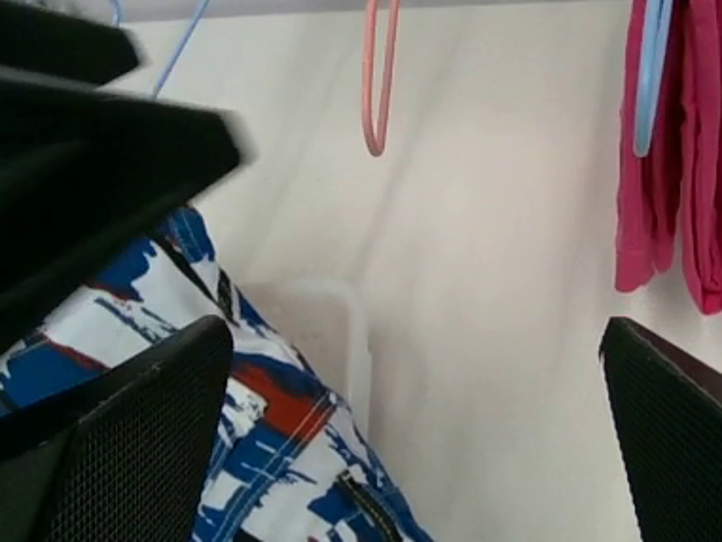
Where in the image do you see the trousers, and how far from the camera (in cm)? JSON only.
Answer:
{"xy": [700, 69], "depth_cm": 32.1}

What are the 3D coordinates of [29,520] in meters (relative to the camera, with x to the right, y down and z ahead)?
(-0.033, 0.025, 0.079)

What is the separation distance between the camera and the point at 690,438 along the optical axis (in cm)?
10.0

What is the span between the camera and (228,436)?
426 millimetres

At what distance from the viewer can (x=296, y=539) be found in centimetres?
37.9

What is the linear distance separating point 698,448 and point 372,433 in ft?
1.554

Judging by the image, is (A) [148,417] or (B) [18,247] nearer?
(A) [148,417]

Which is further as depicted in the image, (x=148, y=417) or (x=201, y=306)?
(x=201, y=306)

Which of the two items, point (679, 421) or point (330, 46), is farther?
point (330, 46)

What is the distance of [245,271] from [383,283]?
139mm

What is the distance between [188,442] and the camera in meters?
0.127

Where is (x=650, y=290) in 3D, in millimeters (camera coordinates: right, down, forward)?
(219, 15, 544)

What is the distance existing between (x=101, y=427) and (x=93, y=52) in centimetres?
16.3

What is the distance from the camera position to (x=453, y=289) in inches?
23.83

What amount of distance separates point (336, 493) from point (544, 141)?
1.314 feet

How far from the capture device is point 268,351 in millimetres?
438

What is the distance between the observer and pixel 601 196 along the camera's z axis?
607 millimetres

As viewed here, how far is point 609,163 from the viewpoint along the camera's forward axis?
622 millimetres
